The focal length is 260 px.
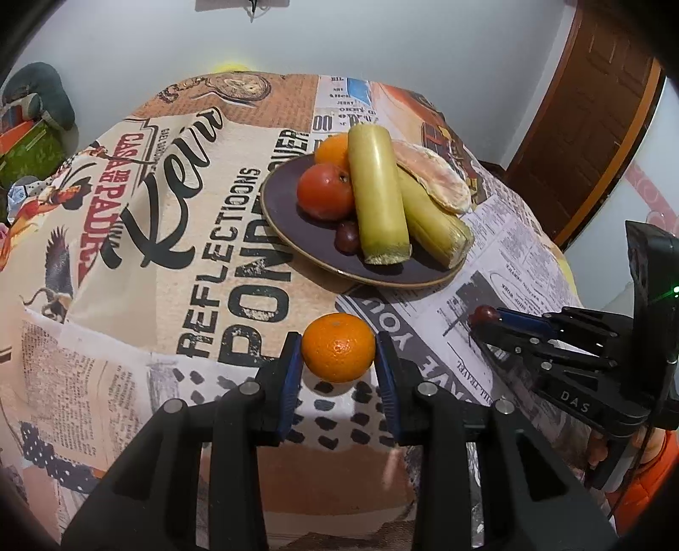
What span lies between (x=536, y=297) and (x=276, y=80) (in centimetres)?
57.6

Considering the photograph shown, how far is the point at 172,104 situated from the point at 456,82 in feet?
5.197

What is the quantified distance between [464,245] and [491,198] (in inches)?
8.25

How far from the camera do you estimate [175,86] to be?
0.314 m

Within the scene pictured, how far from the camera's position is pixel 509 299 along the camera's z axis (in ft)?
0.726

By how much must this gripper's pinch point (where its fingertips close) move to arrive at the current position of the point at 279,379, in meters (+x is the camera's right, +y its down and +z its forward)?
(-0.021, 0.003, -0.046)

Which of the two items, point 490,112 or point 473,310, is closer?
point 473,310

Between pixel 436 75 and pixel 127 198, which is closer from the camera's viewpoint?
pixel 127 198

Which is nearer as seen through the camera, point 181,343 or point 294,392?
point 294,392

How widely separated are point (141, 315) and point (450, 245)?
8.96 inches

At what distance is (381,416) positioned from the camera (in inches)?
5.24

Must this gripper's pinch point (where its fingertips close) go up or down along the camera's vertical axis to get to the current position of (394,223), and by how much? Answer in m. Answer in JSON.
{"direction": "up", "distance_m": 0.069}

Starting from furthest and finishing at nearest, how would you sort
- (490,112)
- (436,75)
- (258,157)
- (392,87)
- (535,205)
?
(535,205) → (490,112) → (436,75) → (392,87) → (258,157)

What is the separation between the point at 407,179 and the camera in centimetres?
20.5

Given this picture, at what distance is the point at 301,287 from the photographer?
18.1 centimetres

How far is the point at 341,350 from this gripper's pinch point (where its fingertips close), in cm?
2.6

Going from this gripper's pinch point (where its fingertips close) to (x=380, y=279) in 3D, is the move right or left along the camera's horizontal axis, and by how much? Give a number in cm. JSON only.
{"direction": "right", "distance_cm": 2.7}

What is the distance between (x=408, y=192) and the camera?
0.653 feet

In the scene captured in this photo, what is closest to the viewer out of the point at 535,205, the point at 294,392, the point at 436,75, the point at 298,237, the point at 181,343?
the point at 294,392

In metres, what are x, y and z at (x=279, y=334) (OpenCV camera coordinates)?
(-0.038, 0.038, 0.157)

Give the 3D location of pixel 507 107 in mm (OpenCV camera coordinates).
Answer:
(1247, -1234, 1348)

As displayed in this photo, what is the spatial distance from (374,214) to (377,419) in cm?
13.4

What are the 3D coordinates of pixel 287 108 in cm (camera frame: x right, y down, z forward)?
(-9.0, -28.2, 37.6)

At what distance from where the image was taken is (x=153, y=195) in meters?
0.186

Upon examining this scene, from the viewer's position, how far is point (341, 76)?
1036 mm

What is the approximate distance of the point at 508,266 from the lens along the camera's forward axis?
24.6cm

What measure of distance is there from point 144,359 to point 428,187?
242 millimetres
